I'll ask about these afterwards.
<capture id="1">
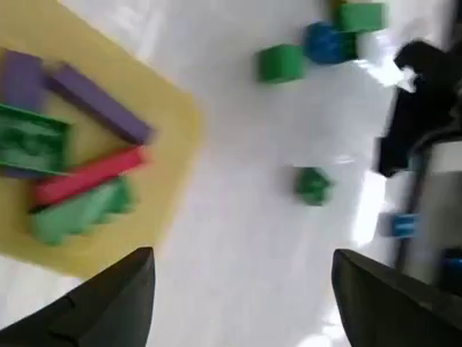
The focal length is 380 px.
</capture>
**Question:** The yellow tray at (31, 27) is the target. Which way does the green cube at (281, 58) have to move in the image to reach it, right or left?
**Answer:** Left.

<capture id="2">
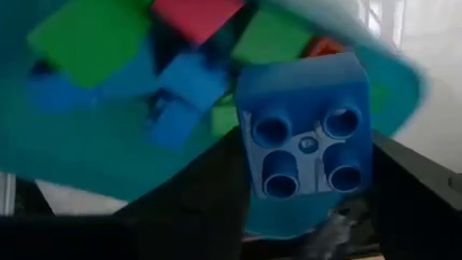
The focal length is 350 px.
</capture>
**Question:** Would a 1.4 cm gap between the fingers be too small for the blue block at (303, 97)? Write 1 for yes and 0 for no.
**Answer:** 1

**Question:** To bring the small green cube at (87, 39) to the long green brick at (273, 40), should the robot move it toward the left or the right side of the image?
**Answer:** Right.

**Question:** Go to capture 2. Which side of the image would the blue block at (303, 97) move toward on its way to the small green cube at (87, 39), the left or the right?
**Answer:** Left.

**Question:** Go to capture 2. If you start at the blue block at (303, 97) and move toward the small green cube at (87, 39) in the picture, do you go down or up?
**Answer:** Up.

